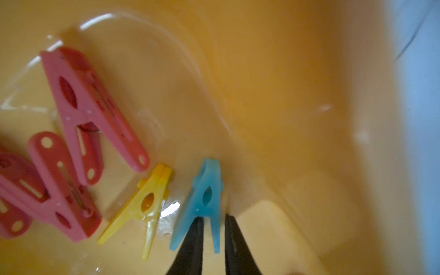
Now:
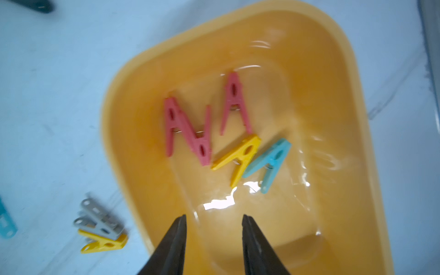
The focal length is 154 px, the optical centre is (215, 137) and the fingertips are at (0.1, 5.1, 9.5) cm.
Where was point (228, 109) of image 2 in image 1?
[76, 135]
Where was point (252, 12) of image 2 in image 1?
out of view
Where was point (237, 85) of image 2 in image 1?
[70, 81]
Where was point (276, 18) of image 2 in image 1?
out of view
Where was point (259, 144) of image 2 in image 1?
[166, 185]
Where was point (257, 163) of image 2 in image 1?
[178, 222]
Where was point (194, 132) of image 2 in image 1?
[32, 192]
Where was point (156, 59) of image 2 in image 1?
out of view
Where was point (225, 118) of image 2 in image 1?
[82, 151]
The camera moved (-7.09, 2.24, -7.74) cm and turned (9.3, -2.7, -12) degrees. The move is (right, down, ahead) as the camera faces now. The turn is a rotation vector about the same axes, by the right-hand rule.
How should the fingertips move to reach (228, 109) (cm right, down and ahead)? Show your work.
Match in image 1: (76, 135)
Lens distortion: small
With the camera's turn undone = (76, 135) rotated by (-9.3, 2.7, 12) degrees = (90, 132)
Parallax in x = 90 - 228 = -138 px
Pixels from centre = 90 - 215 = -125 px
Depth = (focal length · move right - pixels from centre · move ahead) / parallax = (154 · (-7.09) - (-125) · (-7.74)) / (-138) = (-1091.86 - 967.5) / (-138) = -2059.36 / (-138) = 14.9 cm
Right of the camera ≈ 1.2 cm
Down from the camera ≈ -2.5 cm
From the fingertips = (right, down, depth) - fingertips = (1.2, -2.5, 14.9) - (0.1, 5.1, 9.5) = (1.1, -7.6, 5.4) cm
Would closing now pinch that exact spot? no
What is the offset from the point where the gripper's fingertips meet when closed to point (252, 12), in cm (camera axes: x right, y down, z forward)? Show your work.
Match in image 1: out of view, so can't triangulate
Depth by eye ≈ 8.6 cm
Right of the camera ≈ 2.1 cm
Down from the camera ≈ -6.5 cm
From the fingertips = (right, down, depth) - fingertips = (2.1, -6.5, 8.6) - (0.1, 5.1, 9.5) = (2.0, -11.6, -0.9) cm
Would closing now pinch that exact spot? no
